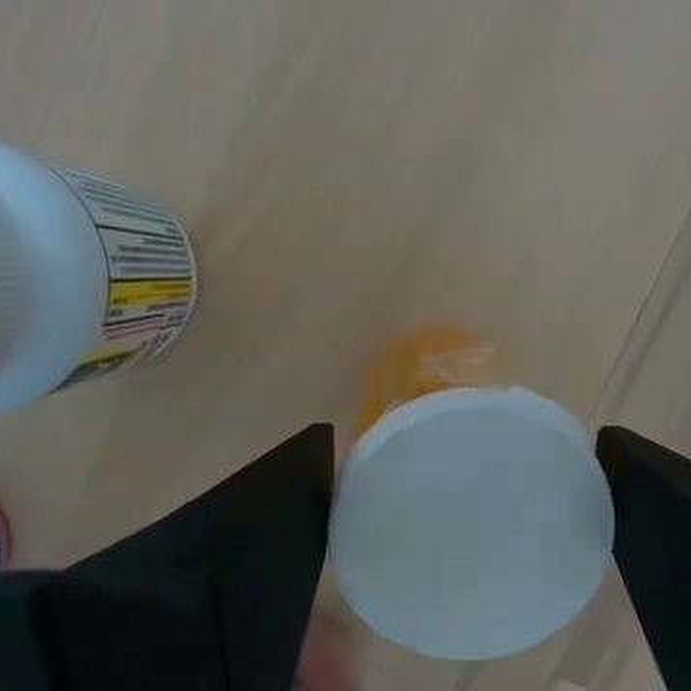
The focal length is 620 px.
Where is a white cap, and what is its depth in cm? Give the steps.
Position in the image: (475, 500)
Endpoints: (331, 524), (613, 524)
Span in the image = 613 - 331 = 282 px
Real span ≈ 4.2 cm
Depth = focal length × real span / span in the image = 620 × 4.2 / 282 = 9.2 cm
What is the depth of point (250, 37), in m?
0.163
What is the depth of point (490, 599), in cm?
9.5
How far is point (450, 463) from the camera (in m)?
0.091
